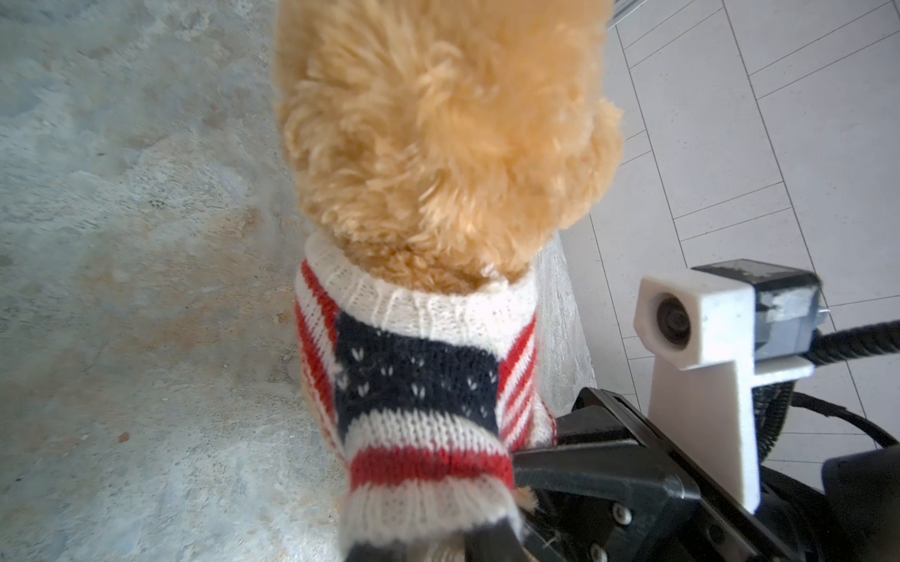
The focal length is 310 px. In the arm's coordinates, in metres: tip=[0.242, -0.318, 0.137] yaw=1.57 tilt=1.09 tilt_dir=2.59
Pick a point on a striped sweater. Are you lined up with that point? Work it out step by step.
Striped sweater: pixel (420, 383)
Going straight down, the gripper lands at: (268, 462)
Offset right in the picture ≈ -0.021 m (as if seen from straight overhead; perspective puts the point's pixel right of the landing spot)
Offset up in the picture ≈ 0.023 m
Picture right, in the arm's axes = (cos(yaw), sin(yaw)) = (cos(1.57), sin(1.57)) = (0.001, 1.000)
Picture up, in the arm's axes = (-sin(yaw), cos(yaw)) = (-1.000, 0.001)
Move = offset right × picture right + offset up × picture up = -0.021 × (0.001, 1.000) + 0.023 × (-1.000, 0.001) = (-0.023, -0.021) m
Goal = tip + move = (0.242, -0.318) + (-0.023, -0.021) = (0.219, -0.339) m
Length of the move = √((-0.023)² + (-0.021)²) = 0.031 m
Lined up (within 0.02 m)? 0.031 ≥ 0.02, so no
